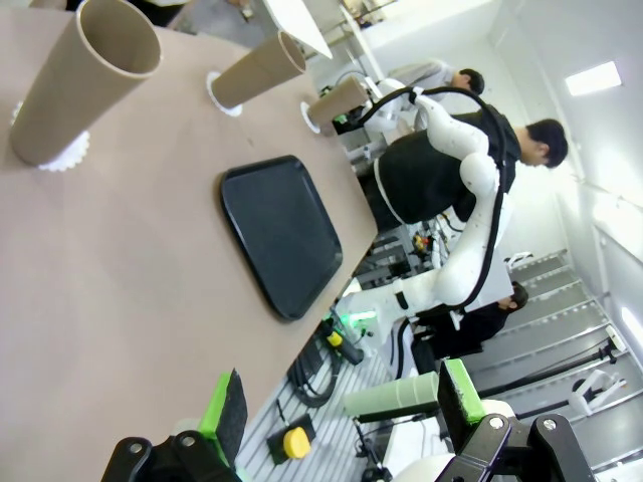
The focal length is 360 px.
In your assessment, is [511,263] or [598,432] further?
[511,263]

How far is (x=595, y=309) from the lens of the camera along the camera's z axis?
138.07 inches

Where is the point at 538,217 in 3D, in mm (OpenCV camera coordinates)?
(3299, -452, 4881)

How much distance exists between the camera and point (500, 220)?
101.7 cm

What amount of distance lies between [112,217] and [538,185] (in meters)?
5.607

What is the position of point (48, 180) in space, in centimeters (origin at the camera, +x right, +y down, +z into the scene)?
(-26.5, -6.5, 28.5)

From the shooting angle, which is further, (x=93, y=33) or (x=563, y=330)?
(x=563, y=330)

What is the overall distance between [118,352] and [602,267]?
4.807 metres

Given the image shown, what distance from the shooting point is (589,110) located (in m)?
2.798

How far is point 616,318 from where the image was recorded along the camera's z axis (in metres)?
3.216

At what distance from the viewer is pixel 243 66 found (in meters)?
0.555

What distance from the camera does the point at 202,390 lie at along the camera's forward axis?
1.252ft

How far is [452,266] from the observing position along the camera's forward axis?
0.988m

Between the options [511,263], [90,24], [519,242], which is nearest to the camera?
[90,24]

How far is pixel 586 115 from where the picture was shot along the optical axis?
2.899 metres

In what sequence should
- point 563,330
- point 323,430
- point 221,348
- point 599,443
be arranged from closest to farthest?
point 221,348, point 323,430, point 599,443, point 563,330

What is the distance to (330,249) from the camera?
812 mm

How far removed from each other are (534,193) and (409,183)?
4.553 meters

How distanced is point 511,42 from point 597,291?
11.326 feet

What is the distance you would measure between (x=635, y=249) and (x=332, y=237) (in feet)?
11.533

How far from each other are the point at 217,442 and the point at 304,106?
1.001 m

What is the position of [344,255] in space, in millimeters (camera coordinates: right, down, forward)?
(57, 20, 879)

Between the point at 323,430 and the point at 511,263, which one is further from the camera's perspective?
the point at 511,263
